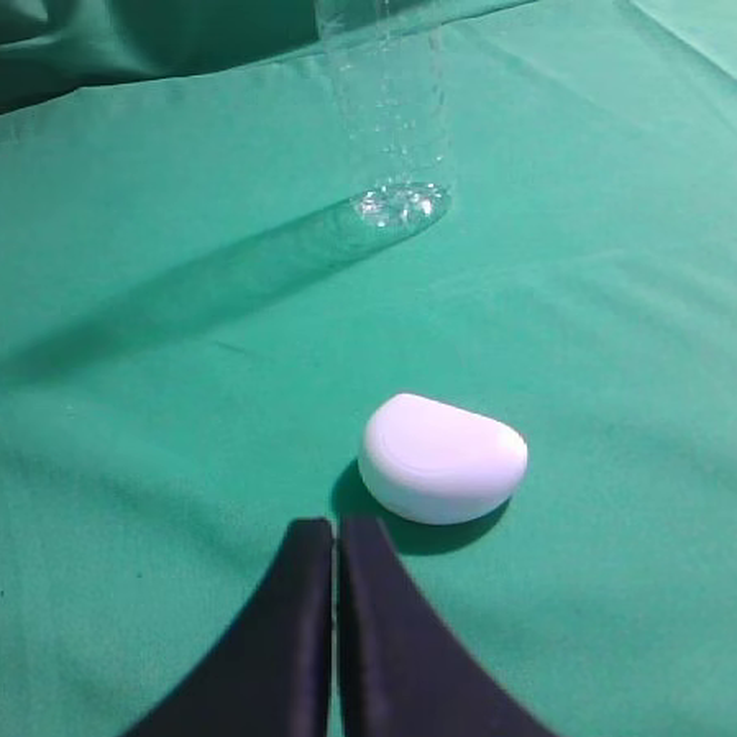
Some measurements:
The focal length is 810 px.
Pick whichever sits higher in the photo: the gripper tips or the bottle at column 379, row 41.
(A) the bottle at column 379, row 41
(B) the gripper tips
A
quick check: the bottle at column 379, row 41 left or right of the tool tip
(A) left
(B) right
B
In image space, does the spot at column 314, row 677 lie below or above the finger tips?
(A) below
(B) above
A
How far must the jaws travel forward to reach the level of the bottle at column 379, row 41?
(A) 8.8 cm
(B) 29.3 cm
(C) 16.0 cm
B
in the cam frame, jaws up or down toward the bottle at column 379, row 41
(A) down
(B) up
B
